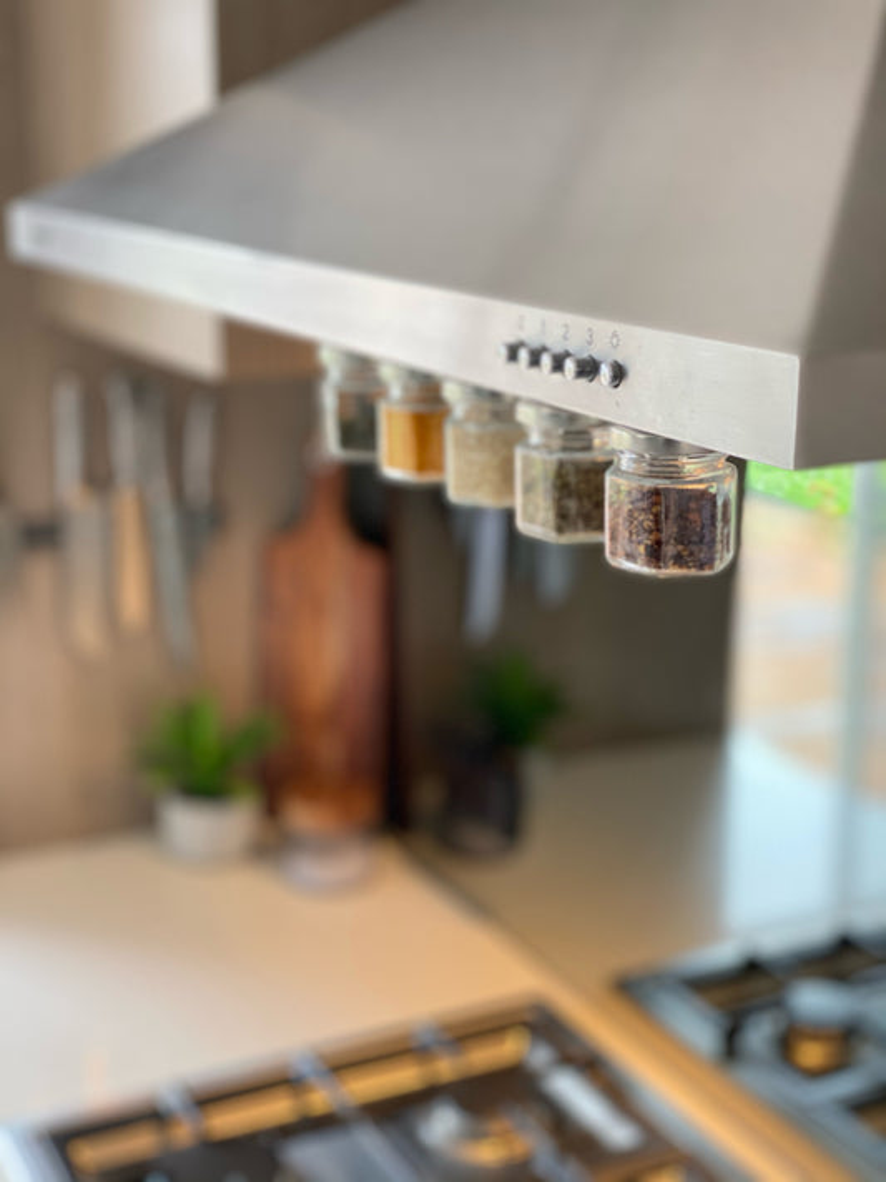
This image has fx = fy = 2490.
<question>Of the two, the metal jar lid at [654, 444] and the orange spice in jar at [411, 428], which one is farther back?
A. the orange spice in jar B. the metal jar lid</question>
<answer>A. the orange spice in jar</answer>
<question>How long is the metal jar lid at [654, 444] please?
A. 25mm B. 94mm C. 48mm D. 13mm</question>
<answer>C. 48mm</answer>
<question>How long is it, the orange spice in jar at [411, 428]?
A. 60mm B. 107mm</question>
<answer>A. 60mm</answer>
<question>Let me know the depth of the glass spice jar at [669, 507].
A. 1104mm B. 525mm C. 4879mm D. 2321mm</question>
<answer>A. 1104mm</answer>
